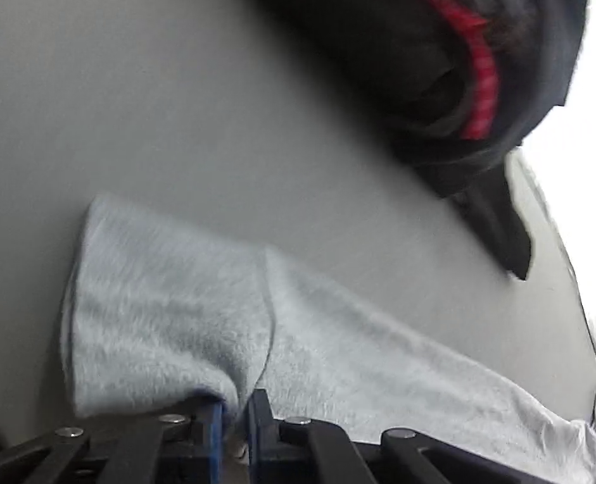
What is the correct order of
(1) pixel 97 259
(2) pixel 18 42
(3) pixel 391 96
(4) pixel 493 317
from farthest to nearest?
(4) pixel 493 317, (3) pixel 391 96, (2) pixel 18 42, (1) pixel 97 259

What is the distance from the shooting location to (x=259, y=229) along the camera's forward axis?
0.833ft

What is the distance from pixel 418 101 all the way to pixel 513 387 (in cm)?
25.8

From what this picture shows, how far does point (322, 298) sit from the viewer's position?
0.239m

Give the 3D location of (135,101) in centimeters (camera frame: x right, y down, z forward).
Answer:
(-8.3, -7.5, 23.0)

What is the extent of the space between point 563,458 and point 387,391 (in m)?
0.354

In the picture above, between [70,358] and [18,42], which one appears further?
[18,42]

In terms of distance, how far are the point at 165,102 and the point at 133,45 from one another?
4.4 cm

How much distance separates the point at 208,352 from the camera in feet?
0.547

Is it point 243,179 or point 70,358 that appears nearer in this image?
point 70,358

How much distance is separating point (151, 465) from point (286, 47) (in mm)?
340

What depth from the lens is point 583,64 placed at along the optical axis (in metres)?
0.598

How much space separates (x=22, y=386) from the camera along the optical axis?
14.4cm

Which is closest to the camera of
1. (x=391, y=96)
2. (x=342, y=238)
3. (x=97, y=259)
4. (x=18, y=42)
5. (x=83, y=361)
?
(x=83, y=361)

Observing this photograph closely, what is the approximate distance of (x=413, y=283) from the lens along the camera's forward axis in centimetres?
34.3

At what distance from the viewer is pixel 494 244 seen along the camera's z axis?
453mm

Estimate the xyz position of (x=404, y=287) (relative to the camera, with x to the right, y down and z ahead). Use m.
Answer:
(0.076, 0.031, 0.331)

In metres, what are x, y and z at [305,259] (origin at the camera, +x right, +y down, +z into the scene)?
(0.004, 0.010, 0.270)

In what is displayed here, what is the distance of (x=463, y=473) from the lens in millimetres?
82

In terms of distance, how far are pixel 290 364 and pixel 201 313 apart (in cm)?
4.7

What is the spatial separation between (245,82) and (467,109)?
0.160 meters

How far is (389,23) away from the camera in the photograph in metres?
0.316

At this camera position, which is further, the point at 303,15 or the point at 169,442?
the point at 303,15
